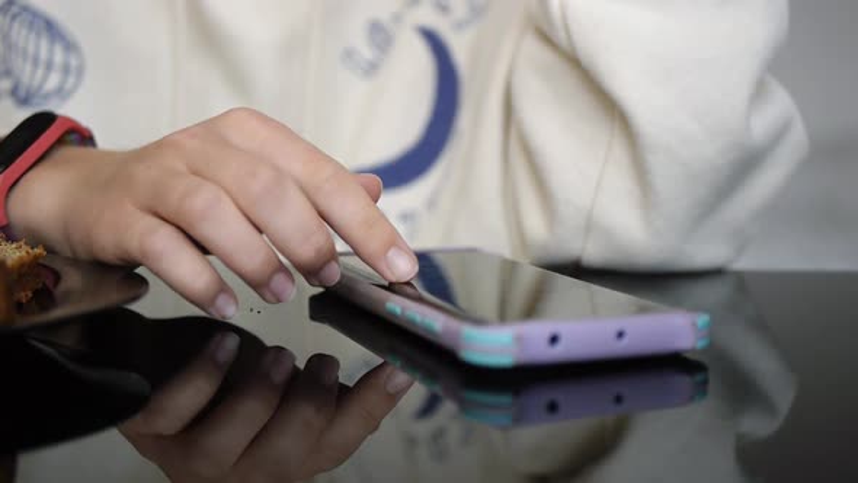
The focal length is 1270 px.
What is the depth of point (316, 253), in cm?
41.6
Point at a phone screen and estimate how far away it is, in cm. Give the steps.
Pixel: (503, 288)
Opposite edges: (343, 268), (669, 309)
Apparent size = √((669 - 343)² + (309 - 268)²) = 329 px
Real size ≈ 10.3 cm
Depth = focal length × real size / apparent size = 1270 × 10.3 / 329 = 39.8 cm
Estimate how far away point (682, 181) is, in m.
0.573
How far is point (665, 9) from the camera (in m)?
0.585
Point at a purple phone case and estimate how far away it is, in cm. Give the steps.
Pixel: (532, 330)
Opposite edges: (332, 287), (707, 345)
Apparent size = √((707 - 332)² + (345 - 287)²) = 379 px
Real size ≈ 10.4 cm
Depth = focal length × real size / apparent size = 1270 × 10.4 / 379 = 34.8 cm
